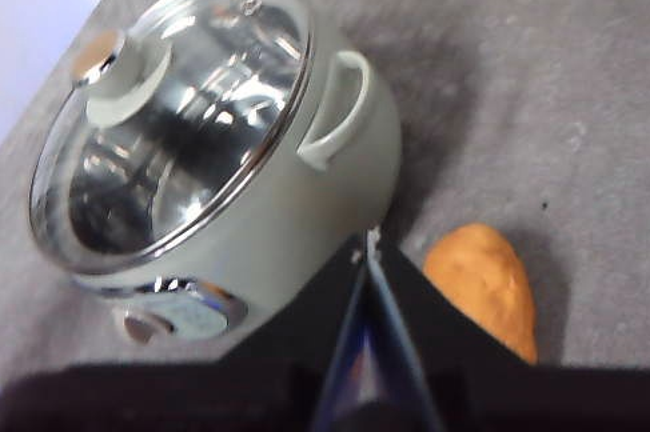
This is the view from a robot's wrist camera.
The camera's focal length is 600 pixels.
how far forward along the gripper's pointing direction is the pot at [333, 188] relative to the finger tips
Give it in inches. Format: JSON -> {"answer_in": 8.2}
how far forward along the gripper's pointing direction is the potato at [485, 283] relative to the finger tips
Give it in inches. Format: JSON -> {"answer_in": 6.0}
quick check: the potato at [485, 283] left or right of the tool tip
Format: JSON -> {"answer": "right"}
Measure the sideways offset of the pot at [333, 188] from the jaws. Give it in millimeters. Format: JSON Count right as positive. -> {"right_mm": -21}
